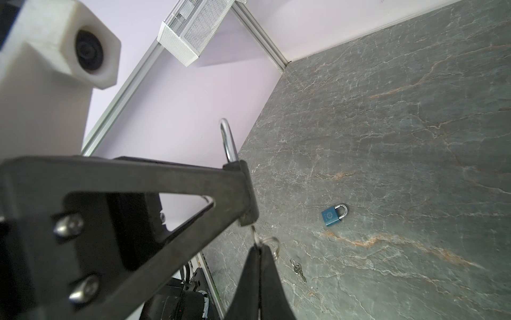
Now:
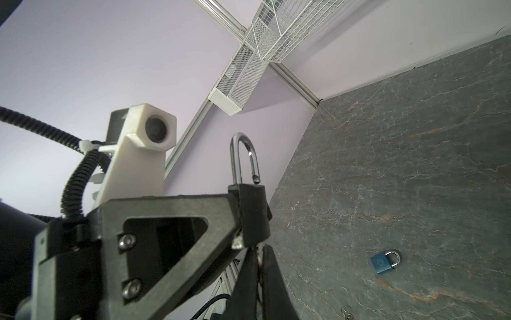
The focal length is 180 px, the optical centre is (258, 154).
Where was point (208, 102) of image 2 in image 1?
[158, 45]
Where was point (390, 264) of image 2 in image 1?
[338, 216]
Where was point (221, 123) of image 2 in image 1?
[174, 75]
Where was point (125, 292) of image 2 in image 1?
moved
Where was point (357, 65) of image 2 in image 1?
[328, 22]
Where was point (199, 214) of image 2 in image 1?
moved
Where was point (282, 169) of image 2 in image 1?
[245, 133]
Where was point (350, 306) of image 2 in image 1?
[299, 256]
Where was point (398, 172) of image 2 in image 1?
[354, 132]
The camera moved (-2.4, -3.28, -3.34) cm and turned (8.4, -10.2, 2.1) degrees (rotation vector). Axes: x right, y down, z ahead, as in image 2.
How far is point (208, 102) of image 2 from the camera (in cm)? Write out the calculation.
Match in image 1: (158, 45)
Lens distortion: small, but non-square pixels can throw off triangulation
Depth ≈ 65.0 cm
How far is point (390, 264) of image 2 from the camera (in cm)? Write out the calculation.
Match in image 1: (338, 216)
Lens distortion: small, but non-square pixels can throw off triangulation
Depth ≈ 28.7 cm
